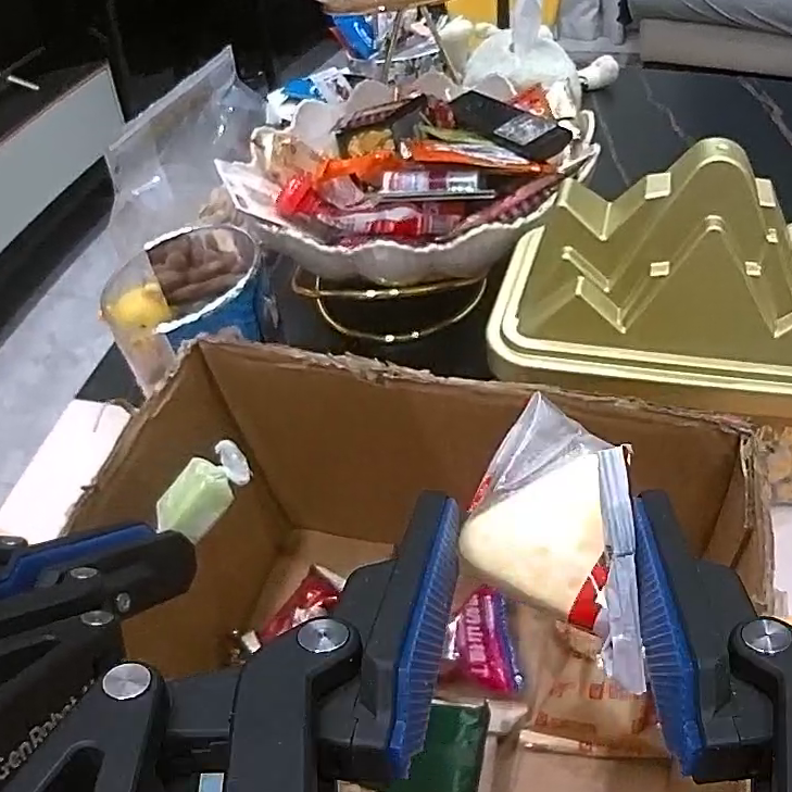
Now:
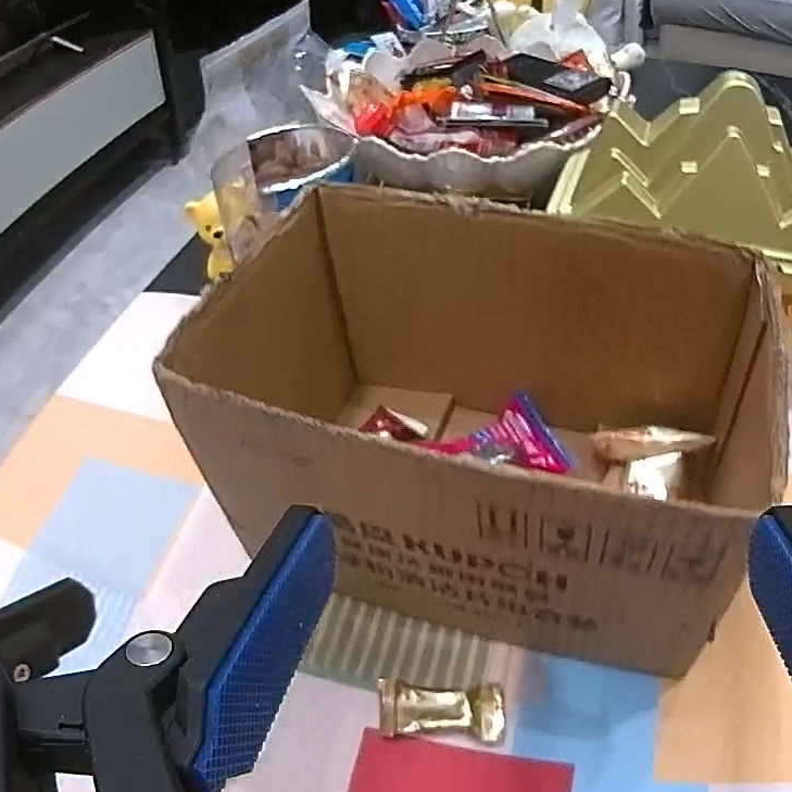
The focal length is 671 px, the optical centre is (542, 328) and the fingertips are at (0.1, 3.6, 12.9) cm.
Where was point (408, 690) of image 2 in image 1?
out of view
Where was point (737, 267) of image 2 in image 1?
[715, 442]
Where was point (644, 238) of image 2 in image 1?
[599, 412]
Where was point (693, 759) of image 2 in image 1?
out of view
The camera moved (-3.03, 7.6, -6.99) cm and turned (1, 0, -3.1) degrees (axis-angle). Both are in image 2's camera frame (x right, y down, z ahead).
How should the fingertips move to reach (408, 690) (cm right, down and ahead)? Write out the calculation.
Match in image 1: out of view, so can't triangulate
Depth by eye ≈ 27.1 cm
Right of the camera ≈ -6.1 cm
Down from the camera ≈ 16.6 cm
Offset = (right, down, depth) − fingertips = (-6.1, 16.6, 27.1) − (0.1, 3.6, 12.9) = (-6.2, 13.0, 14.2) cm
Would the fingertips close on that exact spot? no
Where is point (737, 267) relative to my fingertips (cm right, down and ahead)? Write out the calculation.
Match in image 1: (715, 442)
Lens distortion: small
With the camera's turn undone = (715, 442) rotated by (-1, 0, 3.1) degrees = (709, 463)
Shift in y = 463 − 267 = 196 px
Pixels from centre = 463 − 328 = 135 px
Depth = (focal length × move down − pixels from centre × move ahead) ÷ shift = (671 × 7.6 − 135 × (-6.99)) ÷ 196 = (5099.6 − (-943.65)) ÷ 196 = 6043.25 ÷ 196 = 30.8 cm
Right of the camera ≈ 9.2 cm
Down from the camera ≈ -2.9 cm
Offset = (right, down, depth) − fingertips = (9.2, -2.9, 30.8) − (0.1, 3.6, 12.9) = (9.1, -6.5, 17.9) cm
Would the fingertips close on that exact spot? no
